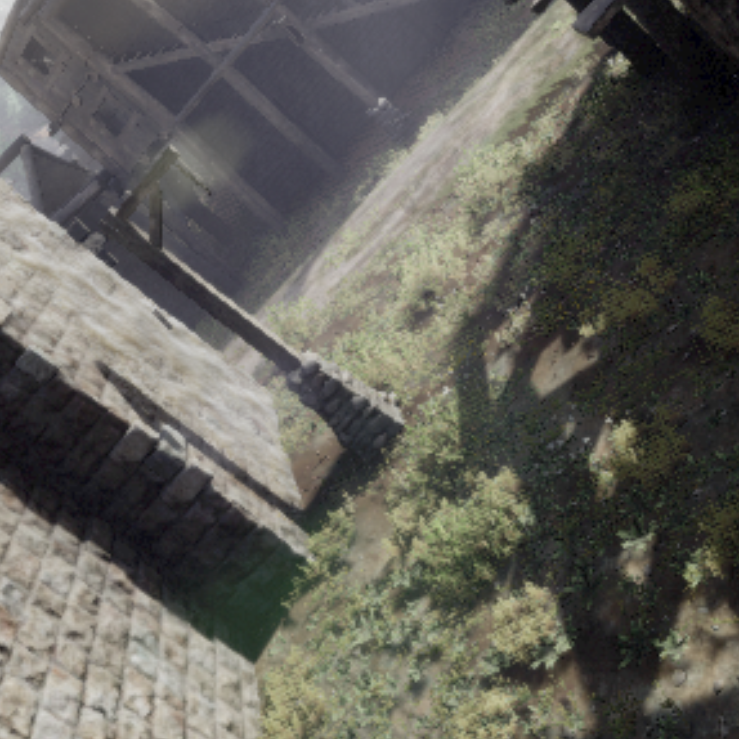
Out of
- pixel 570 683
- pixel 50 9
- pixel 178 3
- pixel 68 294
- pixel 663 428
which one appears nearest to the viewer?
pixel 570 683

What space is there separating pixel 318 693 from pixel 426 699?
1.36 m

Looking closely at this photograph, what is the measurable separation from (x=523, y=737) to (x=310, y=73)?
73.5 ft

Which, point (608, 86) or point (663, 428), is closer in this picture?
point (663, 428)

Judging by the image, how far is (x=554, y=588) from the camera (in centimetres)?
865

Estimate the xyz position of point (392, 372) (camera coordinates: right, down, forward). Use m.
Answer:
(0.28, -0.02, 13.48)

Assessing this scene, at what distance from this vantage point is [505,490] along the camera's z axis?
9.90 m

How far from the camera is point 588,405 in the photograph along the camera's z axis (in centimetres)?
983

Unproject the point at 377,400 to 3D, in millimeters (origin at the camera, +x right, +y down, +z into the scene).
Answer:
(27, 398, 12601)

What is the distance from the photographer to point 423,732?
336 inches

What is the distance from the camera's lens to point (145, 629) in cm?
950

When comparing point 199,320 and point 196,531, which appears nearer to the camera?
point 196,531

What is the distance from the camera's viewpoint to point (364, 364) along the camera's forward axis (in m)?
13.4

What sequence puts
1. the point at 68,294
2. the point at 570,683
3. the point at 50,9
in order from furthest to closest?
the point at 50,9, the point at 68,294, the point at 570,683

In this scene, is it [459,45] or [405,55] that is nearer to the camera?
[459,45]

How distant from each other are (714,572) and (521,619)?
1902 mm

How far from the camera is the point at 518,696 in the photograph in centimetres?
803

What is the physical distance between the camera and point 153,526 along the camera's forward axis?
10.7 metres

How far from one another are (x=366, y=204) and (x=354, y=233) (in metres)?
1.46

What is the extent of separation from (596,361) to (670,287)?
1166 millimetres

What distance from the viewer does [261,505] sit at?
37.6 feet

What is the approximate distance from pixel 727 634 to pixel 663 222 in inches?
224

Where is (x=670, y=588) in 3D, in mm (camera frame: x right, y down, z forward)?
(2378, 1736, 7680)
